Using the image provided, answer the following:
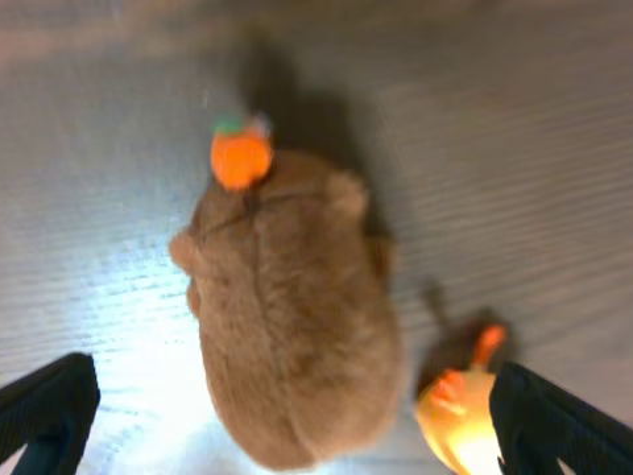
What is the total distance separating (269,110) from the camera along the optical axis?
0.594 ft

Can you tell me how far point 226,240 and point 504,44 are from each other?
0.144m

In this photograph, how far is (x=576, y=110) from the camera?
0.647ft

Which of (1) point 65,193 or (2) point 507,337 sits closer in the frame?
(1) point 65,193

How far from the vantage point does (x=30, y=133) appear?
172 millimetres

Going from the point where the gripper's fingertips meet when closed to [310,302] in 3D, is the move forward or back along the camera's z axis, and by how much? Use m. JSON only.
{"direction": "forward", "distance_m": 0.034}

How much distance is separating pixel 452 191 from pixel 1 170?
0.201 meters

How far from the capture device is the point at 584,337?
0.237 metres

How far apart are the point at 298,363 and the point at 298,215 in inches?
1.78

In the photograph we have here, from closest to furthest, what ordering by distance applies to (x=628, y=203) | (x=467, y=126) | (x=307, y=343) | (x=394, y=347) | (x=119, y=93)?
(x=307, y=343) < (x=394, y=347) < (x=119, y=93) < (x=467, y=126) < (x=628, y=203)

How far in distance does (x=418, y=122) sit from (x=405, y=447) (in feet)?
0.593

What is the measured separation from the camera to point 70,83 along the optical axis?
168 mm

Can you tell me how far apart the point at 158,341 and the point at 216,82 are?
0.416ft

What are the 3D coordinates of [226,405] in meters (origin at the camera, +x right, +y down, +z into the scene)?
(-0.029, 0.053, 0.134)

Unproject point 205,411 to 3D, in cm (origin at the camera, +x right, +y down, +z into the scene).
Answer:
(-6.0, 9.3, 22.5)

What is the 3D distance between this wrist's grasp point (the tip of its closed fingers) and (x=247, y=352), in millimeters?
37

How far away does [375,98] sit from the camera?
0.185 meters

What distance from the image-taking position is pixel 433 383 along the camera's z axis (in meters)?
0.236

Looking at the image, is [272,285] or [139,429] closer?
[272,285]

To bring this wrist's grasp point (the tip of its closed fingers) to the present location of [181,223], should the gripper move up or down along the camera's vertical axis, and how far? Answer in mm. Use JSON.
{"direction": "up", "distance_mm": 41}

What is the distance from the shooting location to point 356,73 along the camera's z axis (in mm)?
181

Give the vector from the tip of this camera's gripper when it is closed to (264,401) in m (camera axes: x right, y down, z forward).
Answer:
(-0.009, 0.015, 0.032)

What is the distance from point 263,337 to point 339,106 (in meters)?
0.107

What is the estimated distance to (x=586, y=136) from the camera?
0.661 feet

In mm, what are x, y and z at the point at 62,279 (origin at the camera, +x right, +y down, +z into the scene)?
(-120, 20, 193)

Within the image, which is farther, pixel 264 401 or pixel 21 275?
pixel 21 275

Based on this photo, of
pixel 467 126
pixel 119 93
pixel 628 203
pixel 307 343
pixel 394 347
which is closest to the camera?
pixel 307 343
